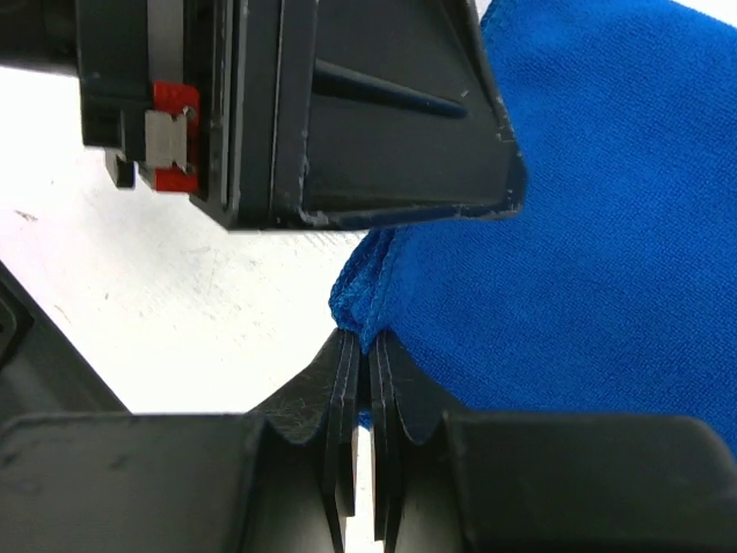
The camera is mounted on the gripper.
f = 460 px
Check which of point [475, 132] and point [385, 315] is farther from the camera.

Point [385, 315] is deeper.

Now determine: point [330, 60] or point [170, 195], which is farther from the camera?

Point [170, 195] is more distant.

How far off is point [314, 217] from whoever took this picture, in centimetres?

About 7.8 cm.

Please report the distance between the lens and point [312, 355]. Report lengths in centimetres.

Somewhere near 21.4 cm.

